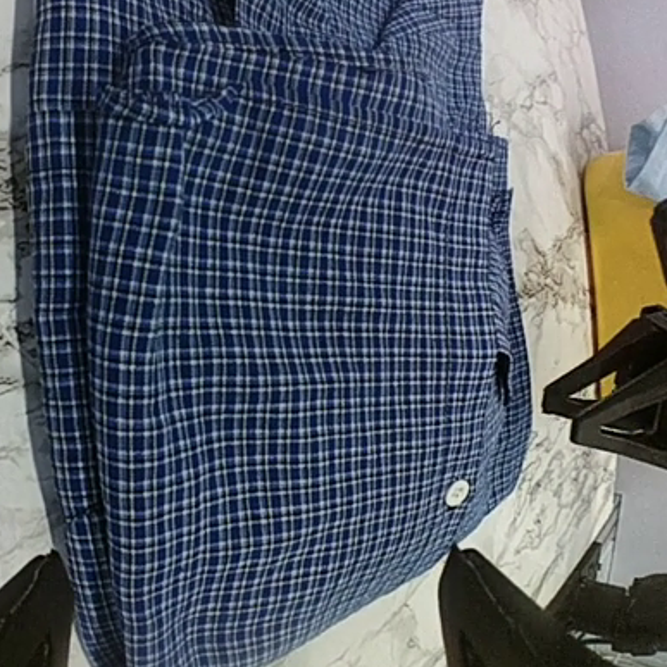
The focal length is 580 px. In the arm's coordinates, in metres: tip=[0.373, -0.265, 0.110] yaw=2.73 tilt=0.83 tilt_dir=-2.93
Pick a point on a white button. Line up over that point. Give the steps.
White button: pixel (459, 490)
Going straight down, the gripper lands at: (62, 476)
Offset right in the image ≈ 0.155 m
Offset up in the image ≈ -0.034 m
Image right, in the arm's axes = (cos(yaw), sin(yaw)) = (cos(2.73), sin(2.73)) = (-0.916, 0.400)
Image up, in the arm's axes = (-sin(yaw), cos(yaw)) = (-0.400, -0.916)
Move = offset right · image right + offset up · image up = 0.155 · (-0.916, 0.400) + (-0.034) · (-0.400, -0.916) = (-0.128, 0.093) m
New position = tip + move = (0.373, -0.265) + (-0.128, 0.093) = (0.245, -0.172) m
Length of the move = √((-0.128)² + 0.093²) = 0.158 m
Lined up to begin with (within 0.02 m)? 0.158 ≥ 0.02, so no
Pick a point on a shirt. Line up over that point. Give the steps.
Shirt: pixel (286, 373)
Going straight down, the gripper lands at: (62, 476)
Offset right in the image ≈ 0.067 m
Offset up in the image ≈ 0.026 m
Image right, in the arm's axes = (cos(yaw), sin(yaw)) = (cos(2.73), sin(2.73)) = (-0.916, 0.400)
Image up, in the arm's axes = (-sin(yaw), cos(yaw)) = (-0.400, -0.916)
Move = offset right · image right + offset up · image up = 0.067 · (-0.916, 0.400) + 0.026 · (-0.400, -0.916) = (-0.072, 0.003) m
New position = tip + move = (0.373, -0.265) + (-0.072, 0.003) = (0.301, -0.262) m
Length of the move = √((-0.072)² + 0.003²) = 0.072 m
Lined up to begin with (within 0.02 m)? 0.072 ≥ 0.02, so no
